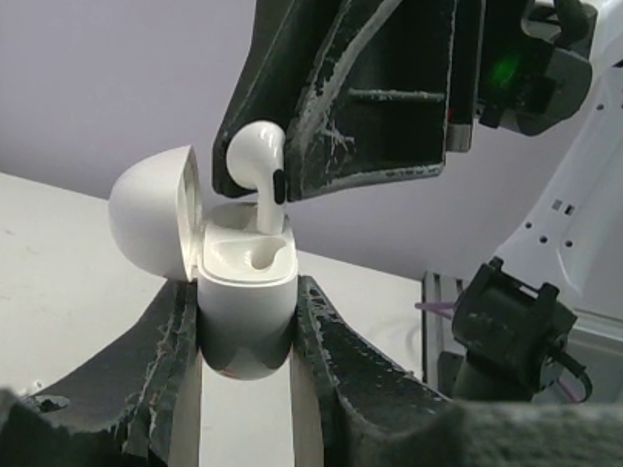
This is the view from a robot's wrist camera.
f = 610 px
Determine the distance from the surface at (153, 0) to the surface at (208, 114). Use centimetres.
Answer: 16.8
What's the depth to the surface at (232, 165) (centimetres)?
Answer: 13.4
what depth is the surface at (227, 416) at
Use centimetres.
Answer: 49.5
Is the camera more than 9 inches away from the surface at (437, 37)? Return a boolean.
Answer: false
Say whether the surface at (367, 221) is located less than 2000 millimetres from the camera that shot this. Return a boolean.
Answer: true
